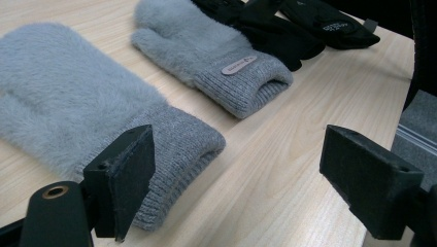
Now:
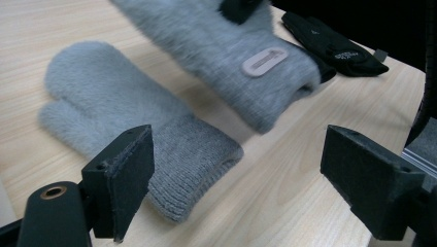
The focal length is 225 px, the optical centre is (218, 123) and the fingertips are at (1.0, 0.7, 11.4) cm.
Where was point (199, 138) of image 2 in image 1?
[172, 129]
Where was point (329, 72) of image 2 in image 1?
[317, 46]
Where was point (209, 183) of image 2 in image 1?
[187, 180]
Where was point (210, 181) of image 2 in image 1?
[188, 178]
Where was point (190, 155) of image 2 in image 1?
[161, 151]
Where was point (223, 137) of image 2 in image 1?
[200, 126]
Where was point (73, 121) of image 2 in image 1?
[22, 120]
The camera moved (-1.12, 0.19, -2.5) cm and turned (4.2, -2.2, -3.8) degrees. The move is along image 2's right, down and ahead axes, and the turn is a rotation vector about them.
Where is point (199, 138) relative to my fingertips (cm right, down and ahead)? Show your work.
In image 1: (172, 129)
Lens distortion: small
Without the rotation = (172, 129) rotated by (-4.2, 2.2, 3.8) degrees = (180, 143)
Parallax in x = 180 - 199 = -19 px
Pixels from centre = 180 - 218 = -38 px
Depth = (focal length · move right - pixels from centre · move ahead) / parallax = (225 · (-1.12) - (-38) · (-2.5)) / (-19) = (-252 - 95) / (-19) = -347 / (-19) = 18.3 cm
Right of the camera = (x - centre x) · depth / focal length = (199 - 218) · 18.3 / 225 = -1.5 cm
Down from the camera = (y - centre y) · depth / focal length = (138 - 123) · 18.3 / 225 = 1.2 cm
Offset = (right, down, depth) - fingertips = (-1.5, 1.2, 18.3) - (1.0, 0.7, 11.4) = (-2.5, 0.5, 6.9) cm
Between the fingers? no
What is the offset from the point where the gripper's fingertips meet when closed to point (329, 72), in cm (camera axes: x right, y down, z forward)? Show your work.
In image 1: (317, 46)
Lens distortion: small
Without the rotation = (317, 46) rotated by (-4.2, 2.2, 3.8) degrees = (330, 70)
Parallax in y = 70 - 72 = -2 px, too small to triangulate
Depth by eye ≈ 31.4 cm
Right of the camera = (x - centre x) · depth / focal length = (329 - 218) · 31.4 / 225 = 15.5 cm
Down from the camera = (y - centre y) · depth / focal length = (72 - 123) · 31.4 / 225 = -7.1 cm
Offset = (right, down, depth) - fingertips = (15.5, -7.1, 31.4) - (1.0, 0.7, 11.4) = (14.5, -7.8, 20.0) cm
Between the fingers? no
